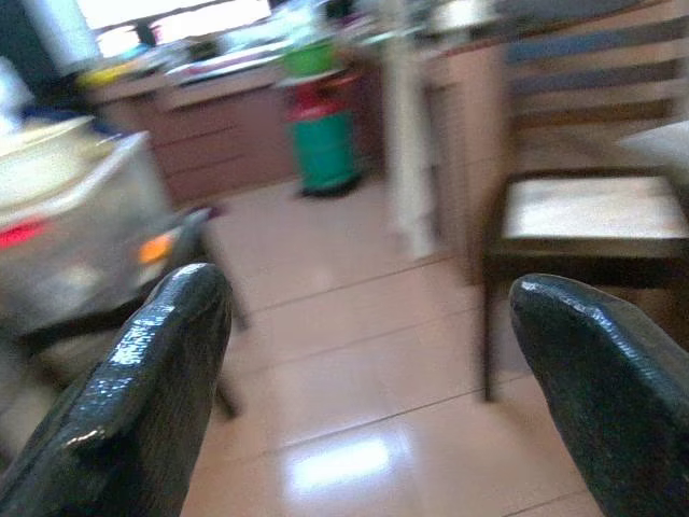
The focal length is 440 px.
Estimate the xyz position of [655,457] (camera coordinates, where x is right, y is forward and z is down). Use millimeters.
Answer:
(42, 61, 28)

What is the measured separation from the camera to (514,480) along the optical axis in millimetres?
828

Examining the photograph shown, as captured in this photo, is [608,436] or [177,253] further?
[177,253]

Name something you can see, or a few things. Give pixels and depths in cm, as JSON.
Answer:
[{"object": "chair seat", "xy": [592, 204], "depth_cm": 81.0}]

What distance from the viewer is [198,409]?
0.08m

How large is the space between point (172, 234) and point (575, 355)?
107.1 cm

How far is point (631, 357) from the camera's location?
6.5 cm

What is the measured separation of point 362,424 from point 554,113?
0.81 meters

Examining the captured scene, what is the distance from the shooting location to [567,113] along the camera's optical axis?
3.036ft

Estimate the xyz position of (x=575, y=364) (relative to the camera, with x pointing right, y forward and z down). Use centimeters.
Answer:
(4.0, 7.8, 1.9)

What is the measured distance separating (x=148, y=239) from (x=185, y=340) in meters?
1.01

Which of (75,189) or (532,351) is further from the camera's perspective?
(75,189)

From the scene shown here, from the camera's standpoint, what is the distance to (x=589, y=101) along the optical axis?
0.92m

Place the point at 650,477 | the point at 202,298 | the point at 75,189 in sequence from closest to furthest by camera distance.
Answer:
the point at 650,477, the point at 202,298, the point at 75,189

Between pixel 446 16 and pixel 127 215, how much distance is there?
791 millimetres

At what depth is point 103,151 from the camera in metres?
0.88

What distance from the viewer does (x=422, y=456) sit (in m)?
0.90

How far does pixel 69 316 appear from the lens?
839mm
